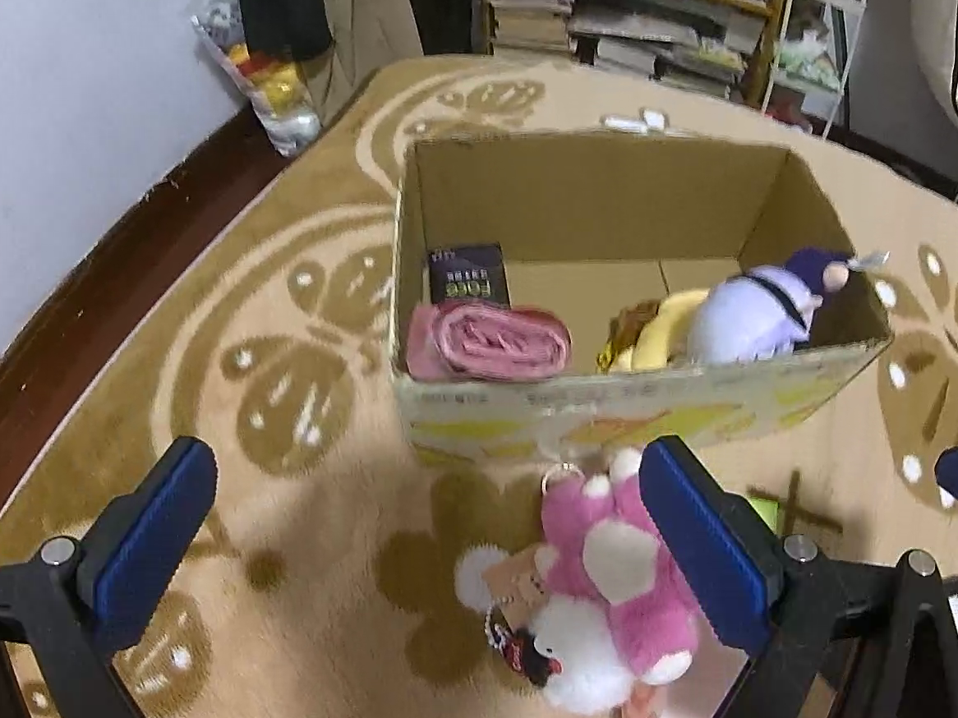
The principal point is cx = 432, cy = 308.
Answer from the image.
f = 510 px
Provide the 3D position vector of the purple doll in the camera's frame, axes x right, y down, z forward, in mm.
(147, 6, 188)
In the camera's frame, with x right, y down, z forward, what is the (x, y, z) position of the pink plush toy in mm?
(73, 113, 176)
